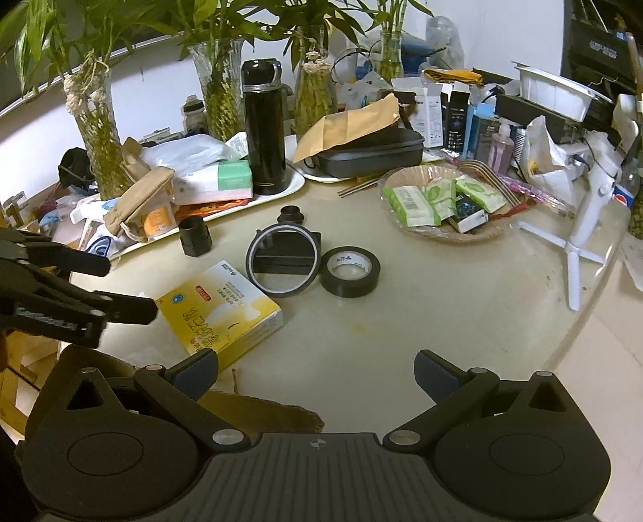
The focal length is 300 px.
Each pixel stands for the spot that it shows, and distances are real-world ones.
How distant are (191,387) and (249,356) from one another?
195mm

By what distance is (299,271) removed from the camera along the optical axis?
14.55 inches

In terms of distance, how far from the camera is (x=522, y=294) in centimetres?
33.3

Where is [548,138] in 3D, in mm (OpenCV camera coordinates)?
(459, -280, 420)

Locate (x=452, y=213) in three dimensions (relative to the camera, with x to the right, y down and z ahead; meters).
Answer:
(0.197, -0.096, 0.405)

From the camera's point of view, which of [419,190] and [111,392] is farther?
[419,190]

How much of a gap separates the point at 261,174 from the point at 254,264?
209mm

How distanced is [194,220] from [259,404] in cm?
30.9

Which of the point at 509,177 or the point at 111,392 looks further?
the point at 509,177

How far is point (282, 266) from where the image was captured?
365 millimetres

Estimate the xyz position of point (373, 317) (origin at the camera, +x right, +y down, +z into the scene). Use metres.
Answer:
(0.059, 0.042, 0.322)

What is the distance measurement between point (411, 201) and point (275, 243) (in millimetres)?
211

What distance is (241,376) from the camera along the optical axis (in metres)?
0.273

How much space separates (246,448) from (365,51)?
52.41 inches

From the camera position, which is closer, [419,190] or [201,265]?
[201,265]

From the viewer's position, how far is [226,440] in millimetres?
55

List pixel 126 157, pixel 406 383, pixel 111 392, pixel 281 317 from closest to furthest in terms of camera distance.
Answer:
pixel 111 392 → pixel 406 383 → pixel 281 317 → pixel 126 157

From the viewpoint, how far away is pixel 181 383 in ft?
0.309

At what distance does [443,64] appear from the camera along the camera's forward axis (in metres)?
1.000

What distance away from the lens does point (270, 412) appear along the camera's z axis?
0.180m

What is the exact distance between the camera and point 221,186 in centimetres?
46.2

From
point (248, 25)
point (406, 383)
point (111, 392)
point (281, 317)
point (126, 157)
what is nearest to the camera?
point (111, 392)

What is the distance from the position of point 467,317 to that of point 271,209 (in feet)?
1.137
